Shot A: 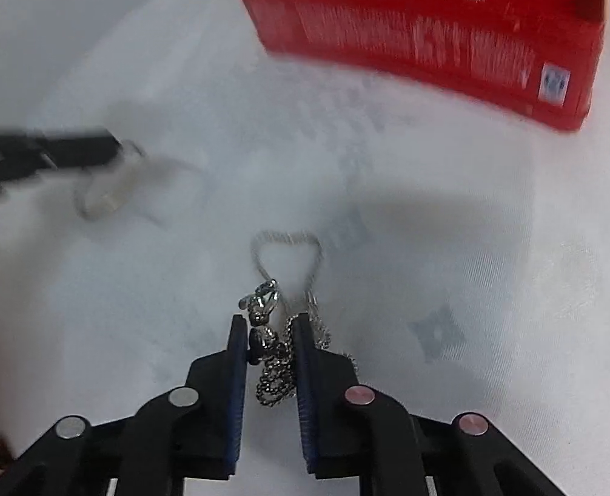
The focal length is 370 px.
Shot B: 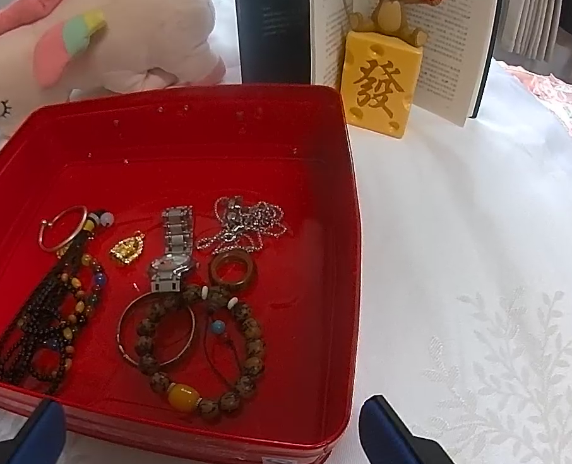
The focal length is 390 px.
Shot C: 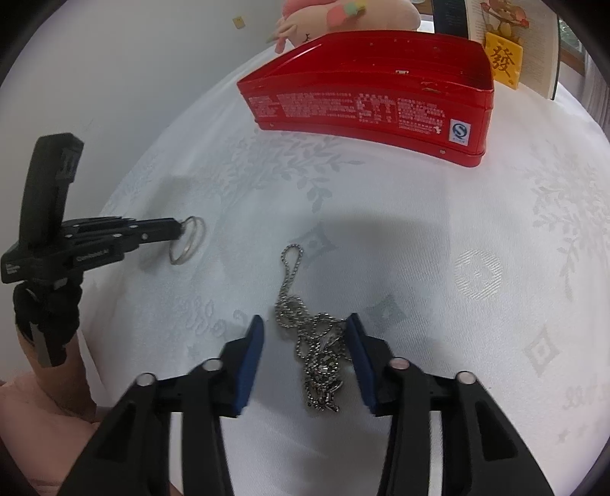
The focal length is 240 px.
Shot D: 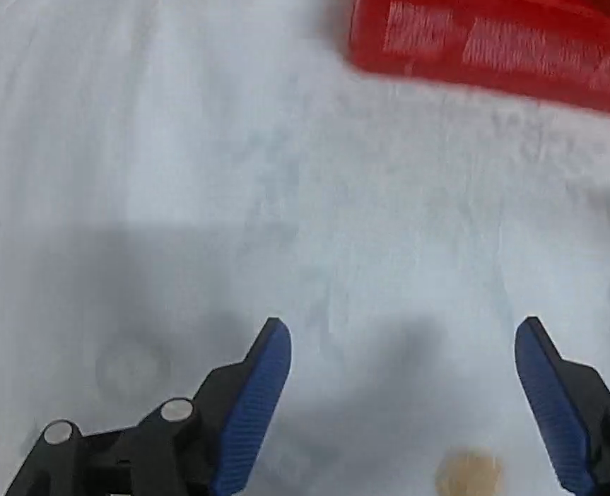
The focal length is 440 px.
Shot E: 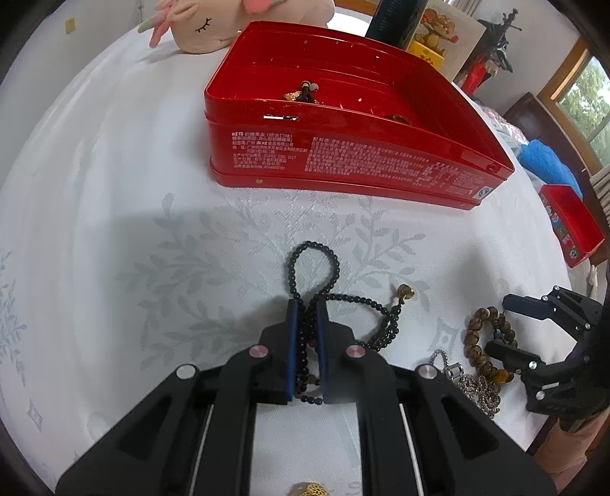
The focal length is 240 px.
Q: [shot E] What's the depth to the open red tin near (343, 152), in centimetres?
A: 12.7 cm
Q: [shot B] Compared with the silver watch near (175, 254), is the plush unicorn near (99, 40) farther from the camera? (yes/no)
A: Yes
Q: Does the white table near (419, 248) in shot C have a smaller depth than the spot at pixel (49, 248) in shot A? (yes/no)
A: Yes
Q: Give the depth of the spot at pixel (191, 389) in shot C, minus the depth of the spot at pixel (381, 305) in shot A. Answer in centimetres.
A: -9.0 cm
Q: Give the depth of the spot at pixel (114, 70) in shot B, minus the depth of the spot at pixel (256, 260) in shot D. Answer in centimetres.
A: 16.7 cm
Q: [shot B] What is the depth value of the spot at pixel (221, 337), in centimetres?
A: 20.5 cm
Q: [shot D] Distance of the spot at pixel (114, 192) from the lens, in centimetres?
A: 19.3 cm
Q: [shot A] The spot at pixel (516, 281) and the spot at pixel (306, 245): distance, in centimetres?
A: 9.9 cm
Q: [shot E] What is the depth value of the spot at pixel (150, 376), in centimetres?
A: 9.4 cm
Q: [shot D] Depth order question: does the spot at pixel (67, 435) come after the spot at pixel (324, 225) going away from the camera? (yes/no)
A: No
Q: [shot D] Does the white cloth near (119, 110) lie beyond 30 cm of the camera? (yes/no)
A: No
